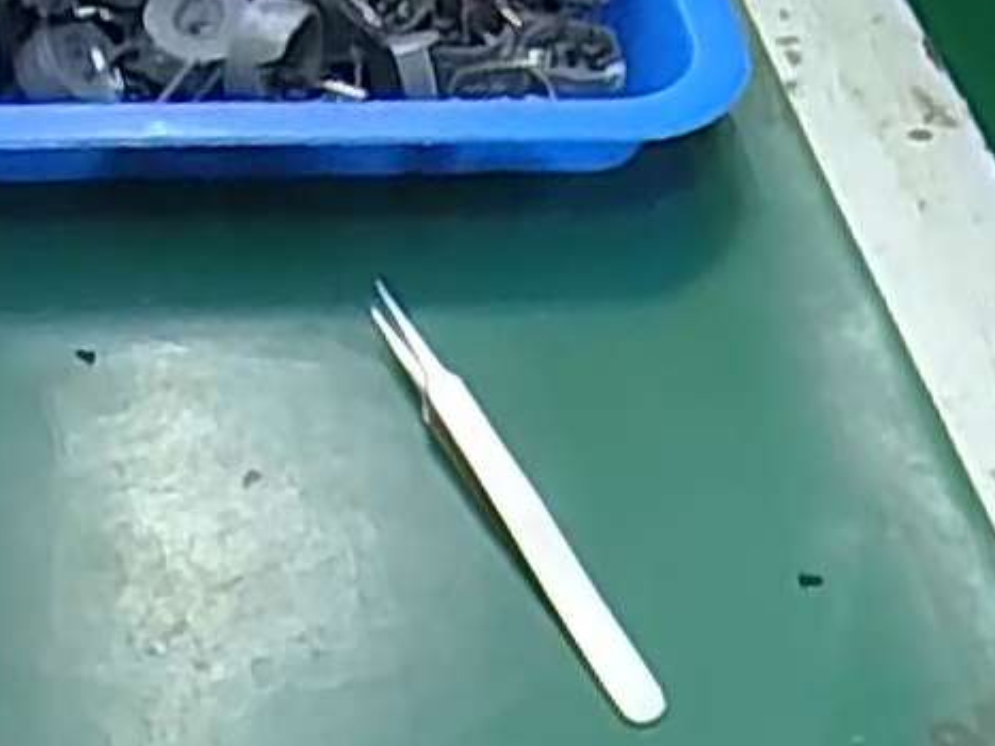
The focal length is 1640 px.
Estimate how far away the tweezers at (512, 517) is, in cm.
33.5
